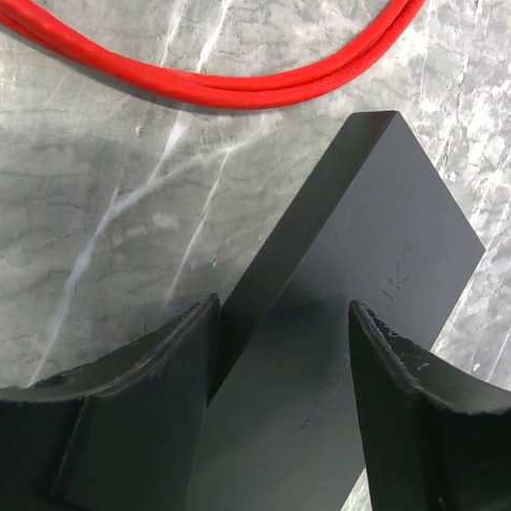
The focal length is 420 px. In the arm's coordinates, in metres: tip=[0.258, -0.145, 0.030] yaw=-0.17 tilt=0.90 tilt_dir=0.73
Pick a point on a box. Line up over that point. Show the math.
Box: at (388, 234)
Going straight down, the gripper lands at: (283, 307)
Gap right in the image ≈ 0.044 m
Gap up in the image ≈ 0.024 m
Image right, in the arm's axes = (cos(yaw), sin(yaw)) = (cos(-0.17), sin(-0.17)) = (0.986, -0.169)
Image up, in the arm's axes = (-sin(yaw), cos(yaw)) = (0.169, 0.986)
Move = gap right * image right + gap up * image up = 0.044 * (0.986, -0.169) + 0.024 * (0.169, 0.986) = (0.047, 0.016) m
Goal = tip + move = (0.258, -0.145) + (0.047, 0.016) = (0.305, -0.129) m
Length of the move = sqrt(0.047^2 + 0.016^2) = 0.050 m
Lined up before the move (within 0.02 m)? 0.050 >= 0.02, so no
